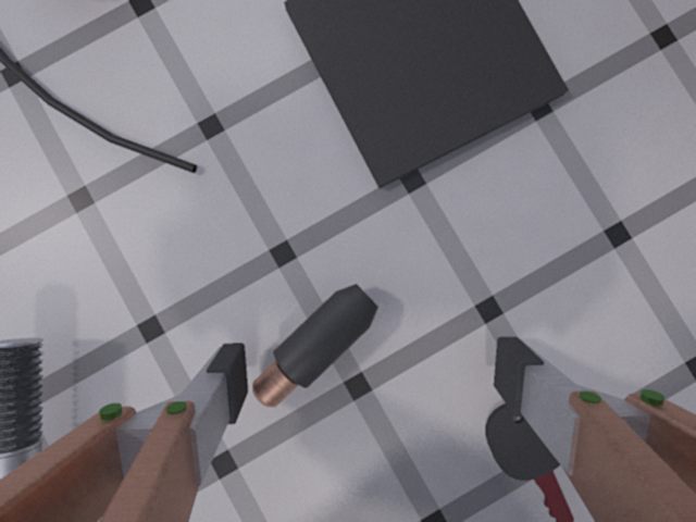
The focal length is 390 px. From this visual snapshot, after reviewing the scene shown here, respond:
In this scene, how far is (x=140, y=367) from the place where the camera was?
0.143 meters

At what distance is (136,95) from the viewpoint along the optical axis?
0.149 metres

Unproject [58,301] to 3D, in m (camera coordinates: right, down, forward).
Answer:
(-0.107, 0.015, 0.145)

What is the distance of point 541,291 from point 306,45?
126 mm

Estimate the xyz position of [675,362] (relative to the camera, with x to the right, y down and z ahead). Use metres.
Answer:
(0.119, 0.037, 0.142)

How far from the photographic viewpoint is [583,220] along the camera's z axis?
0.146m

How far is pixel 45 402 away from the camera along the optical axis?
5.61 inches

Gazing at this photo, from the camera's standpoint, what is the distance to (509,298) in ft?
0.472

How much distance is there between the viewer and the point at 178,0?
151 millimetres

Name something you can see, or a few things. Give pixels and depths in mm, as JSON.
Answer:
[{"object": "tile", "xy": [424, 73], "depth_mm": 144}, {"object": "key", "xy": [525, 458], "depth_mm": 138}, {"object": "bolt", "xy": [20, 401], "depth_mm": 120}, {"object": "plug", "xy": [315, 345], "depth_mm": 126}]

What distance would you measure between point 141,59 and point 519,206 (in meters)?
0.154

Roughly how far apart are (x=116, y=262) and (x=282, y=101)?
0.086 meters

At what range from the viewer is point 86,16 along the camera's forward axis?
15.1 centimetres

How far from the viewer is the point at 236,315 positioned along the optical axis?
0.144 m

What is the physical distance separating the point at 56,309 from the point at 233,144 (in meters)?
0.089
